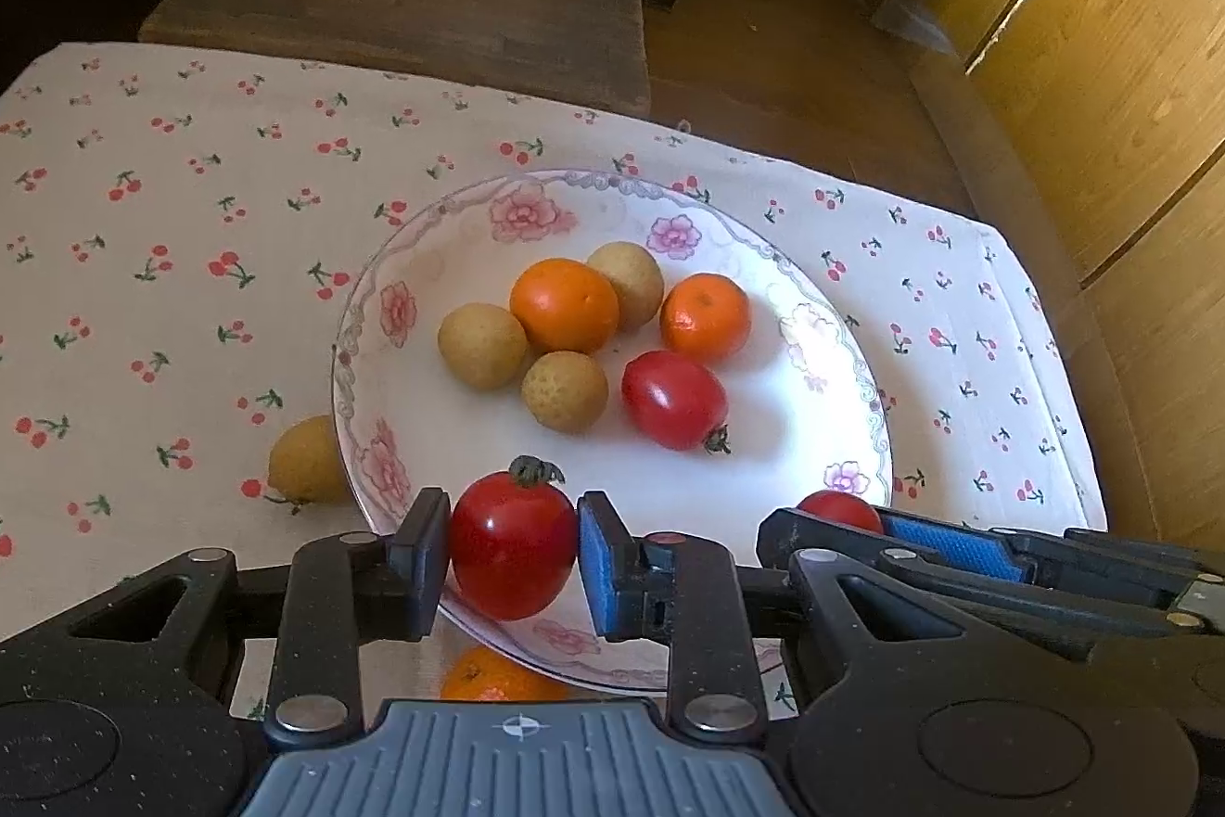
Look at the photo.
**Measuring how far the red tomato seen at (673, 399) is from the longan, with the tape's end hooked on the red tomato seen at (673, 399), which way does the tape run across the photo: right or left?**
left

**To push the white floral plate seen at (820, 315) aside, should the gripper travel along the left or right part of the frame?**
right

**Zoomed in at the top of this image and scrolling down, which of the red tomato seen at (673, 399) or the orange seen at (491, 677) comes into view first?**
the red tomato

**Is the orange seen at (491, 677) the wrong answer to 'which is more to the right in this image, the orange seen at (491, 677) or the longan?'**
no

